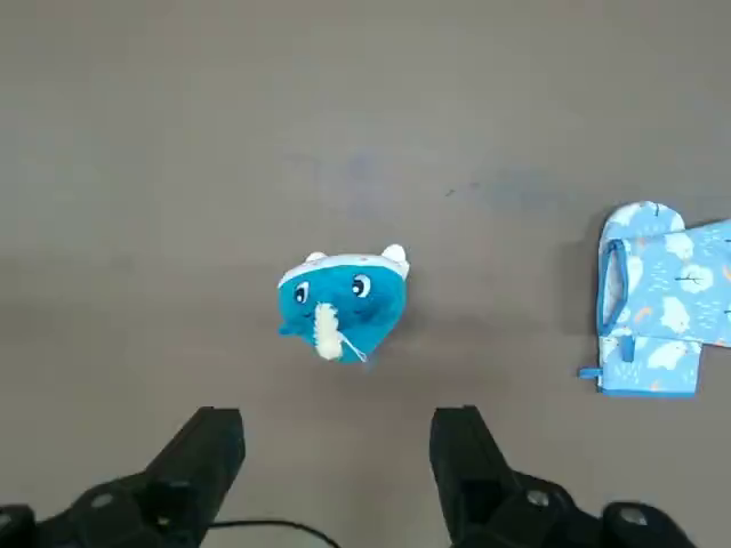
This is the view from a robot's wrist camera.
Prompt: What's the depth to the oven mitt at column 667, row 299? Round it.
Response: Around 56 cm.

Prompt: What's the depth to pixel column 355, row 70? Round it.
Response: Around 58 cm.

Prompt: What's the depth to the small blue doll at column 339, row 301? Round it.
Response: Around 44 cm.

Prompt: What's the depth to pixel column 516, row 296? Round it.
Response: Around 61 cm.

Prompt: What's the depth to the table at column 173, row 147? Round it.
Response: Around 60 cm.

